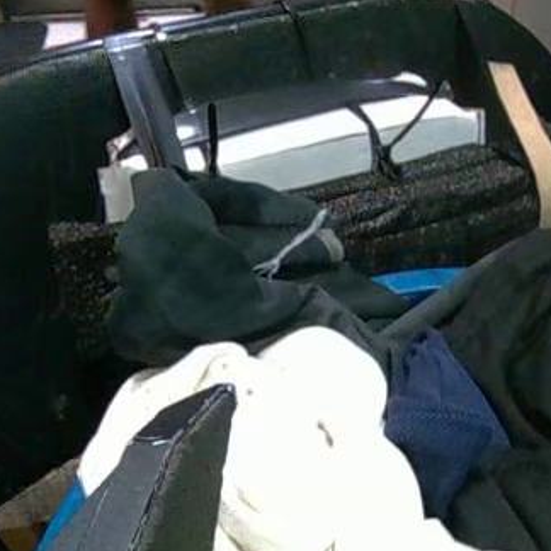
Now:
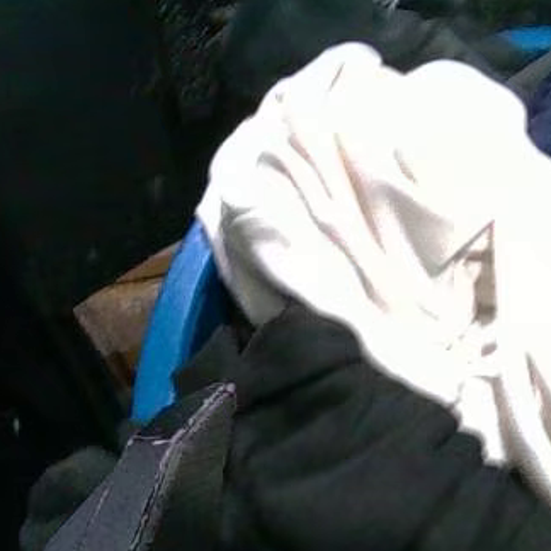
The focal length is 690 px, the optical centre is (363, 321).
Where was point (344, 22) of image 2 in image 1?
[221, 301]
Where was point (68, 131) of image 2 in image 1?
out of view
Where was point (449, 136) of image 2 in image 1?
[304, 433]
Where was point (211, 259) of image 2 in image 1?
hidden
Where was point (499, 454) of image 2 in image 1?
out of view
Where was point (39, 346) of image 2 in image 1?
out of view
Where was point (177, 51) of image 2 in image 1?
[74, 301]
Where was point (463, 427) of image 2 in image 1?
out of view
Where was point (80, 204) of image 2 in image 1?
out of view
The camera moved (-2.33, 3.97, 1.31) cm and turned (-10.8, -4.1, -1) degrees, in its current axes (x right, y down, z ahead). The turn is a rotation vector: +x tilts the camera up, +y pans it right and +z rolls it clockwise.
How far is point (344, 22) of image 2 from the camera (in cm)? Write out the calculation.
Match in image 1: (221, 301)
Lens distortion: small
Without the rotation = (221, 301) rotated by (10.8, 4.1, 1) degrees = (271, 167)
Disparity in y = 167 − 22 = 145 px
Pixels from centre = 167 − 321 = -154 px
Depth = (focal length × move down − pixels from centre × move ahead) ÷ disparity = (690 × 3.97 − (-154) × 1.31) ÷ 145 = (2739.3 − (-201.74)) ÷ 145 = 2941.04 ÷ 145 = 20.3 cm
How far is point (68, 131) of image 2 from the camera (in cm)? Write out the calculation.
Match in image 1: out of view, so can't triangulate
Estimated depth ≈ 29.7 cm
